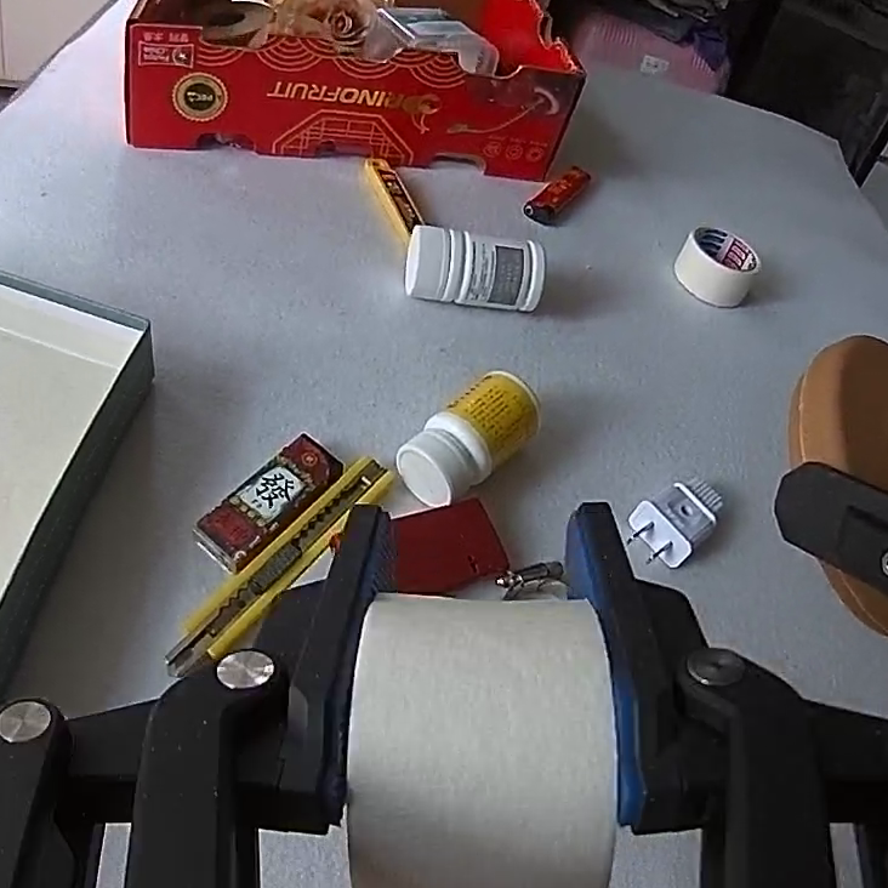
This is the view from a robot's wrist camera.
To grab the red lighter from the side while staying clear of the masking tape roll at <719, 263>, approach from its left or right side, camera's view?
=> left
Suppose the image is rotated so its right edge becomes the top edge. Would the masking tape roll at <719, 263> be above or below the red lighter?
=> above
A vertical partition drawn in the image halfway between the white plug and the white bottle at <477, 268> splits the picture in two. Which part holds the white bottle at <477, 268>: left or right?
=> left
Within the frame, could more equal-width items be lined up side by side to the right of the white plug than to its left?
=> no
